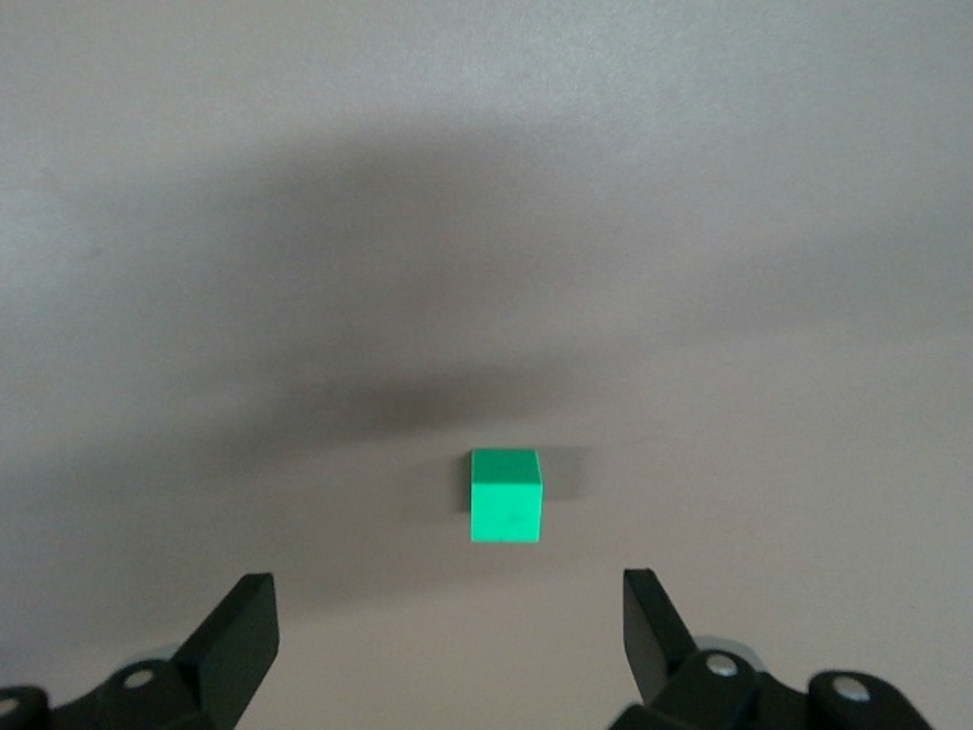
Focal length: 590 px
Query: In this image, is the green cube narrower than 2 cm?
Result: nope
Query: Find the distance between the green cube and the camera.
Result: 29 cm
